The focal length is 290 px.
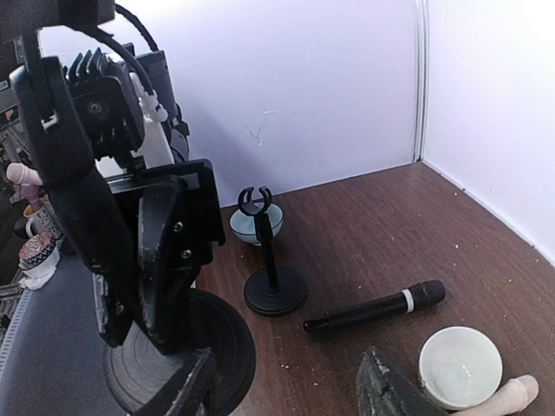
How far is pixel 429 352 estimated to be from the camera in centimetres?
32.1

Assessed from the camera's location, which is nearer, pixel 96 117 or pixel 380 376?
pixel 380 376

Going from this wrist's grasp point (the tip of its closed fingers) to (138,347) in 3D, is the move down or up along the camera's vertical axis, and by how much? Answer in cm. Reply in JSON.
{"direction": "down", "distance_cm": 4.0}

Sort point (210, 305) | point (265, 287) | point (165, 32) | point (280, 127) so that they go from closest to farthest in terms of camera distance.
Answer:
point (210, 305) < point (265, 287) < point (165, 32) < point (280, 127)

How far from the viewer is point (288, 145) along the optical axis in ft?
2.59

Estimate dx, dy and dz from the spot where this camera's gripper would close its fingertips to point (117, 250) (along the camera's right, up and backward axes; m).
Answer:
(-0.066, 0.037, -0.010)

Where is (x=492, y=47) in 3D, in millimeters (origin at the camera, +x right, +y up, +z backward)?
(495, 374, -497)

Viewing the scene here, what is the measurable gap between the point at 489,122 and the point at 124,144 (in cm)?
76.4

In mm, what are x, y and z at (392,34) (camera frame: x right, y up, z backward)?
(311, 484, -690)

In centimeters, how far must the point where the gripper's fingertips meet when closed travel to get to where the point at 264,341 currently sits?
37.3

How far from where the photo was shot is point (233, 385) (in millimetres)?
149

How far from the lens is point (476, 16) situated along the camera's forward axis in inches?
19.71

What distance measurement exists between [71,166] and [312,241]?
1.843ft

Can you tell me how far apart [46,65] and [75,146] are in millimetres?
27

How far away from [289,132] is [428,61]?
0.48m

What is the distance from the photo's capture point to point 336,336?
1.373 ft

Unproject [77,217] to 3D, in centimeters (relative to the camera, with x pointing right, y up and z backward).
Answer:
(-7.1, -0.4, -8.5)

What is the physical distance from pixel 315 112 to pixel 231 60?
262mm

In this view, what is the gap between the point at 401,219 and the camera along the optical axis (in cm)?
63.7

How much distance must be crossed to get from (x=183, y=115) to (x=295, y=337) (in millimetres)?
563

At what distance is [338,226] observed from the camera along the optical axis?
646mm

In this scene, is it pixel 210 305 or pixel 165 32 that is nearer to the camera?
pixel 210 305

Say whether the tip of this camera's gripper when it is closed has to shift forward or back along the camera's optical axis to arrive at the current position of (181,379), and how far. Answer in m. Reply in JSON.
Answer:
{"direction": "back", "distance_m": 0.022}

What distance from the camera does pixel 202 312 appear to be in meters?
0.19

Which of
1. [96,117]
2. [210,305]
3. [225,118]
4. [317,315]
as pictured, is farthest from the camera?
[225,118]

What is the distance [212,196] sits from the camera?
0.568 feet

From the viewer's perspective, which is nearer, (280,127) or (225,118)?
(225,118)
